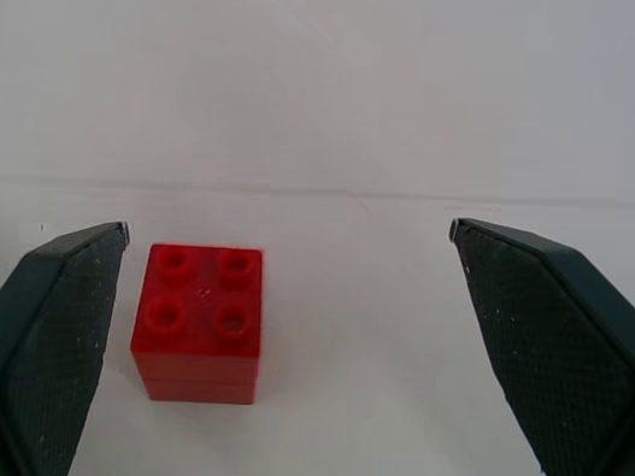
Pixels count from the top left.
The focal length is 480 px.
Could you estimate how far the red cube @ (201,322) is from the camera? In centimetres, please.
12.0 centimetres
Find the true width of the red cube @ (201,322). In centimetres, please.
3.2 centimetres
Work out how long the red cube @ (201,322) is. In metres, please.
0.045 metres
